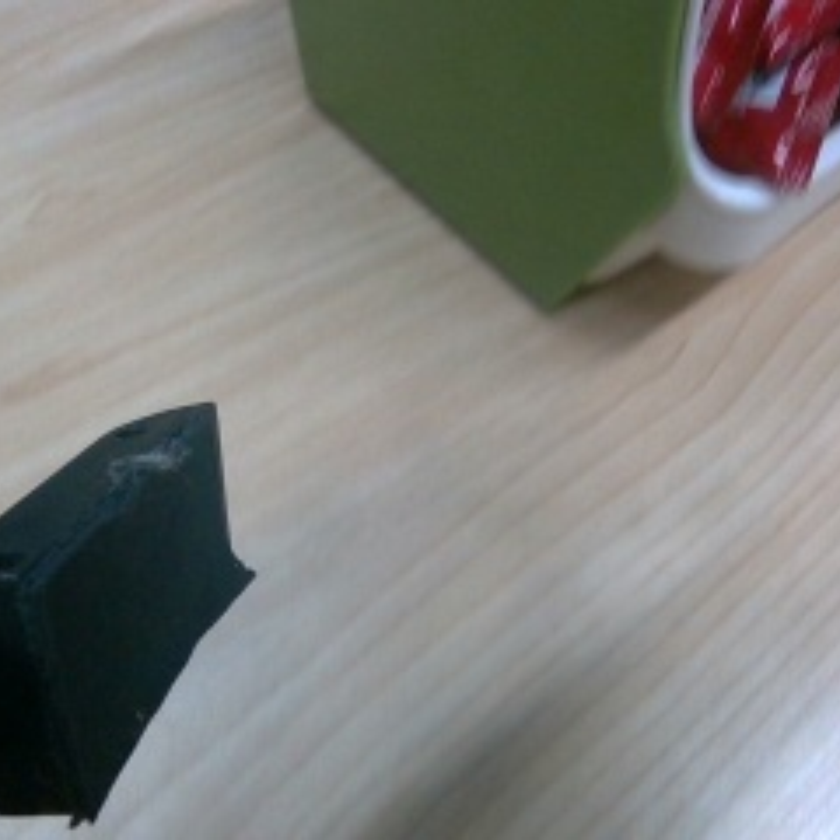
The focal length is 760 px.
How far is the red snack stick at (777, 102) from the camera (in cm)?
14.9
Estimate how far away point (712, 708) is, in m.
0.156
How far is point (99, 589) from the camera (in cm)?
6.9
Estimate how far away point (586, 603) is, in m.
0.167
